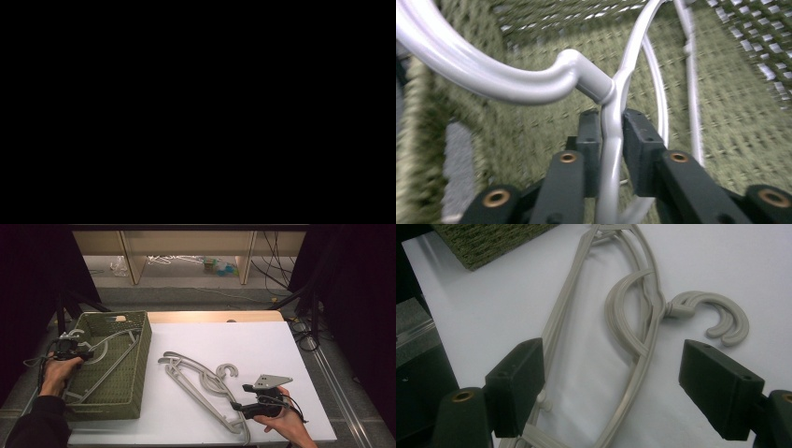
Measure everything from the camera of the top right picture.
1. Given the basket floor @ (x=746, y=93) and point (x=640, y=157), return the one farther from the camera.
That's the basket floor @ (x=746, y=93).
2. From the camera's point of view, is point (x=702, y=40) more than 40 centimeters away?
no
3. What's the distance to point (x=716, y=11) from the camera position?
Its depth is about 23.9 centimeters.
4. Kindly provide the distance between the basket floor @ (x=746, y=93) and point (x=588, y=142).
I get 19.2 centimeters.
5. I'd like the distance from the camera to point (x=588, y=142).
Its depth is about 7.7 centimeters.
